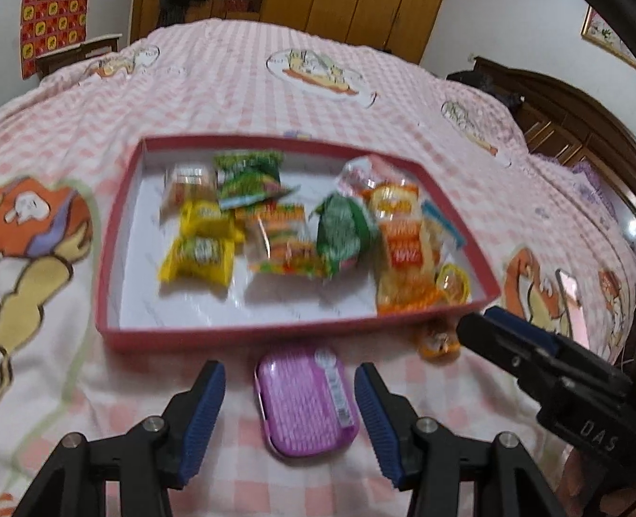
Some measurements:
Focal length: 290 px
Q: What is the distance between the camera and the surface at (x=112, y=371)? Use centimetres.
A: About 11.4 cm
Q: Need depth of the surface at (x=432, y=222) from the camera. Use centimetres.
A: About 22.1 cm
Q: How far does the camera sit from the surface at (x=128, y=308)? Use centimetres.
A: About 13.9 cm
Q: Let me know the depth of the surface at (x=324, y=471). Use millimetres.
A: About 116 mm
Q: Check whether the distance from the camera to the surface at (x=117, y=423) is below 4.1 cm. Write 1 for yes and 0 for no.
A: 0
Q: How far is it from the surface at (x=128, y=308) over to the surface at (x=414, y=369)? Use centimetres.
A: About 18.2 cm
